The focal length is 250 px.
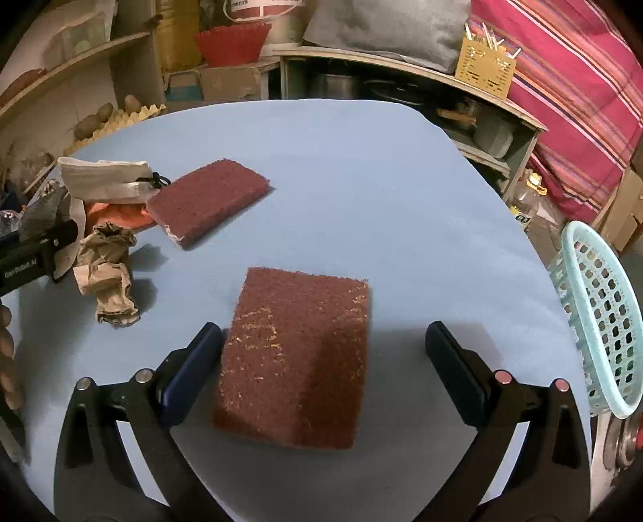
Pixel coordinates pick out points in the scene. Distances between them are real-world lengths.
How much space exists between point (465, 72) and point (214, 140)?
63.6cm

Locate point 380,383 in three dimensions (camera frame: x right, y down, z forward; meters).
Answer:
(0.028, 0.062, 0.106)

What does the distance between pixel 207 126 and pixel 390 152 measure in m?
0.231

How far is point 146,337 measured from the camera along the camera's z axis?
0.110m

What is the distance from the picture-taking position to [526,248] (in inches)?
6.47

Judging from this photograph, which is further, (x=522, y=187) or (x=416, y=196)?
(x=522, y=187)

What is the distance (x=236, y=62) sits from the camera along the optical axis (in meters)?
0.507

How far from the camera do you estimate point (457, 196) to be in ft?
0.659

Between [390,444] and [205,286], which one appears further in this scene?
[205,286]

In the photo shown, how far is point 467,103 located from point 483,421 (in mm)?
893

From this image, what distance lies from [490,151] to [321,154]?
68.8 cm

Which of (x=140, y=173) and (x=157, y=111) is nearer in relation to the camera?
(x=140, y=173)

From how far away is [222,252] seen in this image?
0.492 feet

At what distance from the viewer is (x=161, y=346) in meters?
0.109

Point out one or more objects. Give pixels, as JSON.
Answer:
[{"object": "basket", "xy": [598, 317]}]

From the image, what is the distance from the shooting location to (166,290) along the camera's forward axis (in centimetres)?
13.0

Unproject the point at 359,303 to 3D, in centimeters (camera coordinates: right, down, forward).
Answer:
(1.9, 2.3, 12.0)

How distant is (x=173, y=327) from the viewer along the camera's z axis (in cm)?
11.6
